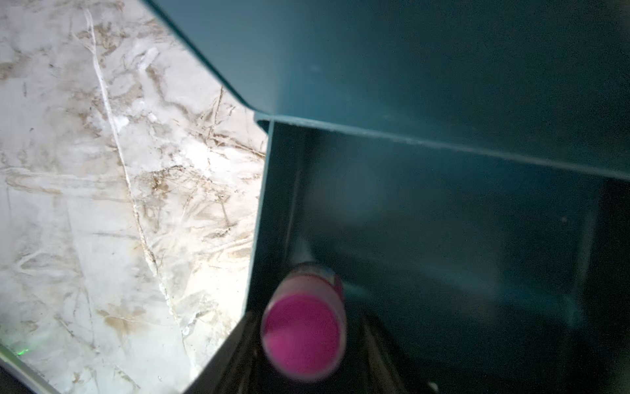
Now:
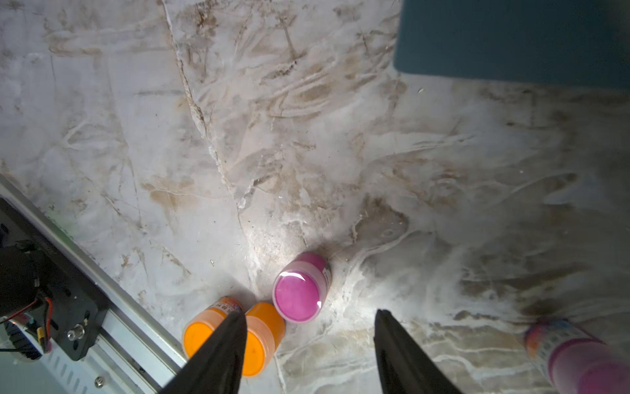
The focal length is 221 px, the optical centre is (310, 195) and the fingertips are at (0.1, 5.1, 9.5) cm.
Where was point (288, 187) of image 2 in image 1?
[223, 320]
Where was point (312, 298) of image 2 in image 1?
out of view
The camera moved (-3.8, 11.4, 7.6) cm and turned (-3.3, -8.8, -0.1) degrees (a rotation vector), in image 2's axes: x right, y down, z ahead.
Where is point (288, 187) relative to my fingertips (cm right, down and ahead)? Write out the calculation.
Same point in image 1: (223, 320)
Lens distortion: small, but non-square pixels can throw off triangulation
Estimated depth: about 17.2 cm
Right of the camera = (x - centre x) * depth / focal length = (288 - 310) * 17.2 / 221 = -1.7 cm
Down from the camera = (y - centre y) * depth / focal length = (187 - 195) * 17.2 / 221 = -0.6 cm
Offset = (right, down, depth) - fingertips = (-1.7, -0.6, 17.2) - (0.1, 5.1, 9.5) = (-1.8, -5.7, 7.7) cm
Is that point where the fingertips would close? no
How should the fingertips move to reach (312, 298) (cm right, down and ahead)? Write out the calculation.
Same point in image 1: out of view, so can't triangulate
Estimated depth: about 13.3 cm
Right of the camera: about 0.1 cm
Down from the camera: about 5.8 cm
Offset = (right, down, depth) - fingertips = (0.1, 5.8, 13.3) - (0.1, 5.1, 9.5) = (0.0, 0.7, 3.8) cm
Is that point where the fingertips would close? no
